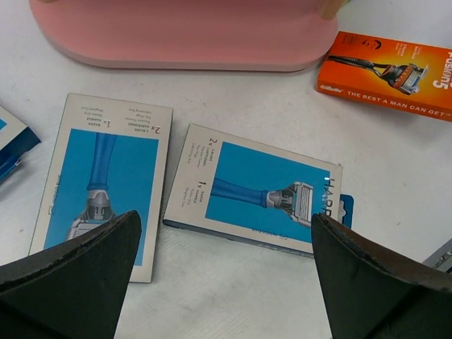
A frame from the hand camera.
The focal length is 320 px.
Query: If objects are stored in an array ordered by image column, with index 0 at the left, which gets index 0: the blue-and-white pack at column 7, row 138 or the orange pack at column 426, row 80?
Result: The blue-and-white pack
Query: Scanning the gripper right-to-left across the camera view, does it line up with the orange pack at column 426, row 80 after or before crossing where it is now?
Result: Before
